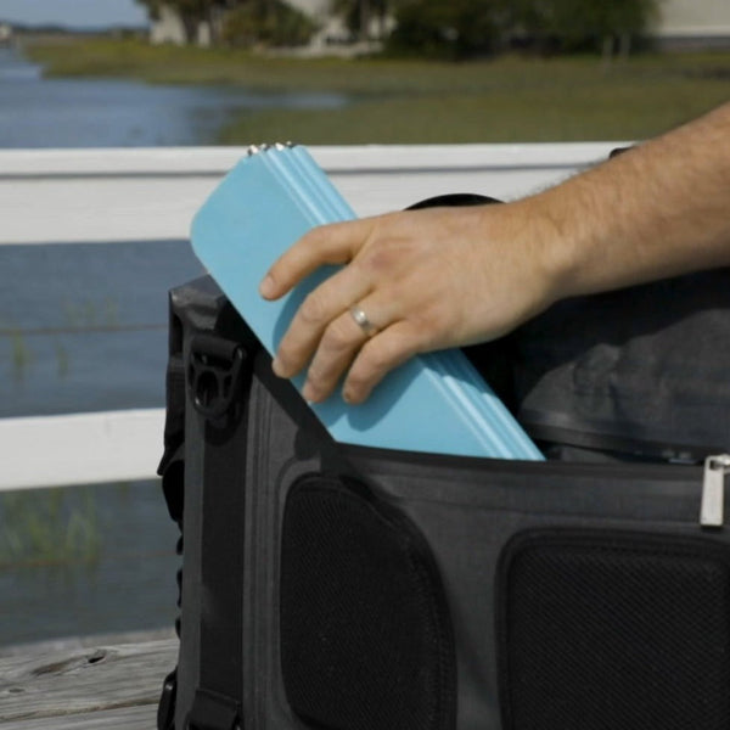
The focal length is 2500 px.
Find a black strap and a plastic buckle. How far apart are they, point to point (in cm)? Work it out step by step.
Black strap: at (222, 529), depth ≈ 156.2 cm
Plastic buckle: at (214, 374), depth ≈ 152.8 cm
Gap in the image plane ≈ 9.7 cm
Depth gap = 156.2 − 152.8 = 3.4 cm
Distance = √(gap in the image plane² + depth gap²) = √(9.7² + 3.4²) = 10.3 cm
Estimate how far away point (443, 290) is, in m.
1.409
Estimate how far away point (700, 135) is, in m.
1.402
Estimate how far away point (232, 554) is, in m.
1.557
